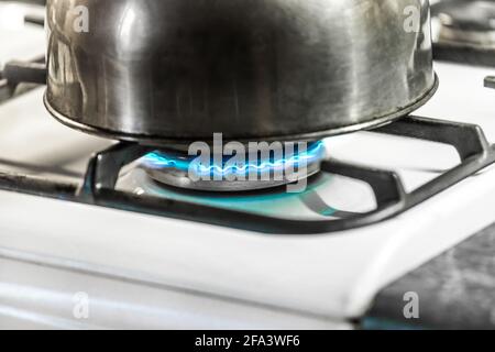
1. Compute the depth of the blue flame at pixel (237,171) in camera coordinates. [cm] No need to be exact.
79cm
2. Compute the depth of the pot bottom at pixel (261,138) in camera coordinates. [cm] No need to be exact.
76cm
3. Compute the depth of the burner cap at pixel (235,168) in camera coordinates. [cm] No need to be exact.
80cm
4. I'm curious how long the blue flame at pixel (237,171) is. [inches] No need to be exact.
4in
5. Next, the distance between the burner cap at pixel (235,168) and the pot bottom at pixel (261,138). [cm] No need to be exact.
4cm
